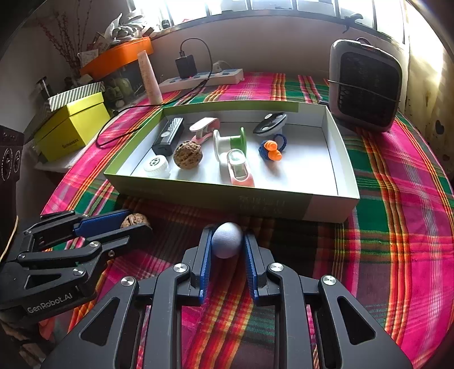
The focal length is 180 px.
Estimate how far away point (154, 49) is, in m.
0.45
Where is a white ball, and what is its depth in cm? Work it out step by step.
Position in the image: (227, 237)
Endpoints: (226, 222), (226, 258)
Size in pixels = 258 - 222 = 36 px
Actual size ≈ 2.3 cm
Distance from the camera = focal length * actual size / size in pixels = 180 * 2.3 / 36 = 11.5 cm
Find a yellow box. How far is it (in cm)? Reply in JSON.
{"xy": [85, 123], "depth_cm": 32.4}
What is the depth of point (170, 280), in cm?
6.9
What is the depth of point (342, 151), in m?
0.13
